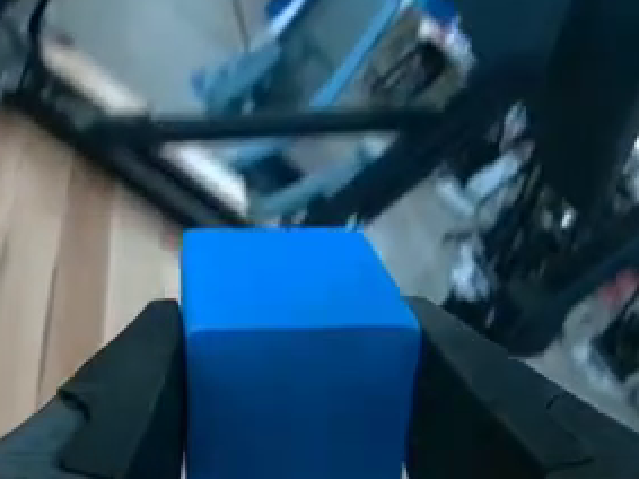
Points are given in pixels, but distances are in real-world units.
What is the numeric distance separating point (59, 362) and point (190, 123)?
0.836 ft

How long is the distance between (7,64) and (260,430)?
525mm

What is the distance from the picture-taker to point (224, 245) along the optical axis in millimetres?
111

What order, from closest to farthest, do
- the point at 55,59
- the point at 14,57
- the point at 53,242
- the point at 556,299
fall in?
the point at 53,242 → the point at 14,57 → the point at 55,59 → the point at 556,299

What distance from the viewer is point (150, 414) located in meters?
0.070

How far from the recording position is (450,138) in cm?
63.9

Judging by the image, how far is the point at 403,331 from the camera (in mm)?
94

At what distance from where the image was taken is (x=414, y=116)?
62.5cm

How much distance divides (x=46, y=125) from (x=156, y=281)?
0.516ft

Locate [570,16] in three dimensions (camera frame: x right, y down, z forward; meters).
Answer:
(0.063, -0.056, 0.192)

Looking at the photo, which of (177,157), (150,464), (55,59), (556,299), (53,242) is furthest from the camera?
(556,299)

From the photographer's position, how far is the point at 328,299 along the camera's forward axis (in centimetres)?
9.9

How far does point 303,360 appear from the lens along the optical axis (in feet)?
0.308

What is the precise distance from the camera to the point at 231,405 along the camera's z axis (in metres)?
0.094

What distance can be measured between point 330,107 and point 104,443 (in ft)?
1.896

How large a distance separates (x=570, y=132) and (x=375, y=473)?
0.104 metres

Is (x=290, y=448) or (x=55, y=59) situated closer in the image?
(x=290, y=448)

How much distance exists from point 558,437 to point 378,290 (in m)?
0.036

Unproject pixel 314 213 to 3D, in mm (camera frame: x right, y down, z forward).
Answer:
(-6, -24, 685)

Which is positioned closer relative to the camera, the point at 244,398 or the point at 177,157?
the point at 244,398

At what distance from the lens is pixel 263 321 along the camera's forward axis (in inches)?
3.66

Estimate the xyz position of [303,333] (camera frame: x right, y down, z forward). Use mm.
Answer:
(-2, 12, 93)

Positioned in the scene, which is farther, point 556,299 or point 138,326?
point 556,299
